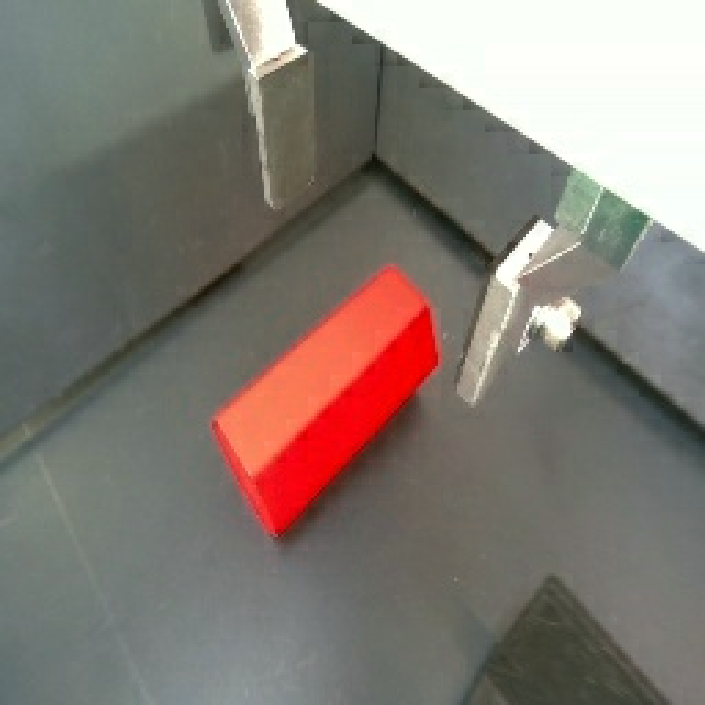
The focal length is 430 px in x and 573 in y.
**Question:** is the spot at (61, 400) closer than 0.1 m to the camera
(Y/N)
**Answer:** N

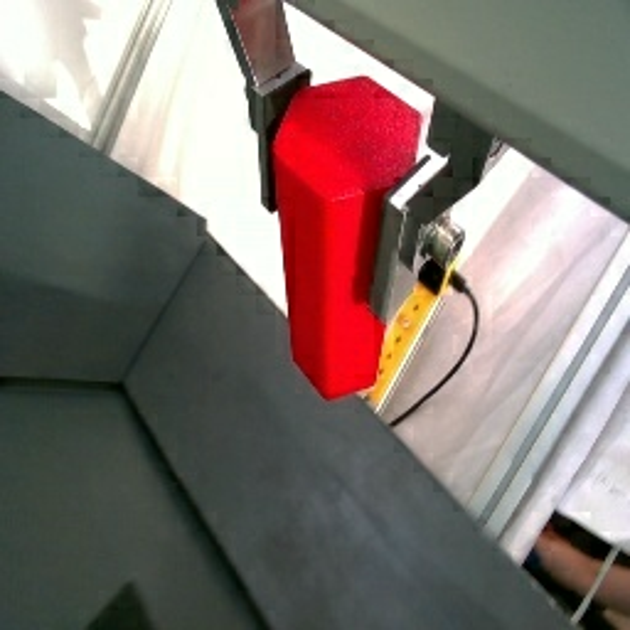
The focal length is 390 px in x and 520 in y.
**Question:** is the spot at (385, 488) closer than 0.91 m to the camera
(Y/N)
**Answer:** Y

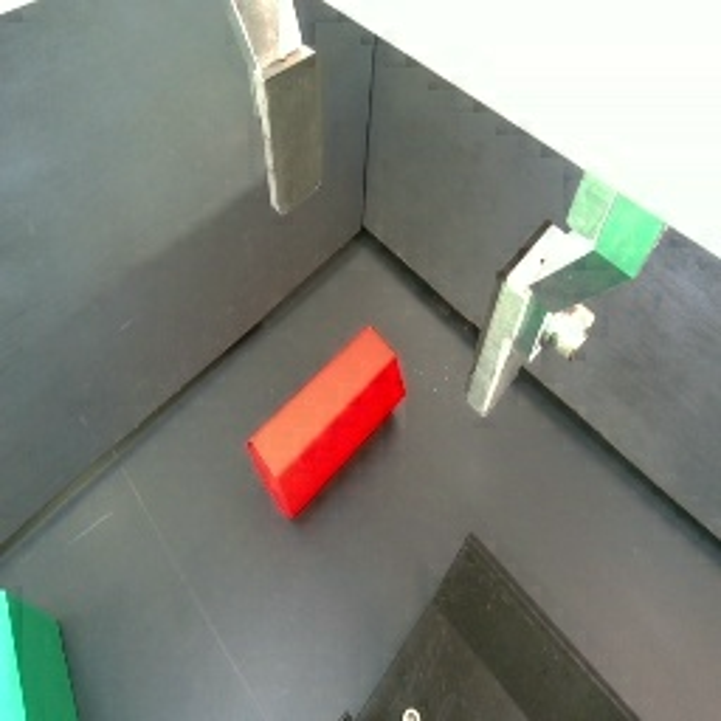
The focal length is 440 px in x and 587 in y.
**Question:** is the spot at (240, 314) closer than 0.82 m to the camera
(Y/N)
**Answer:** Y

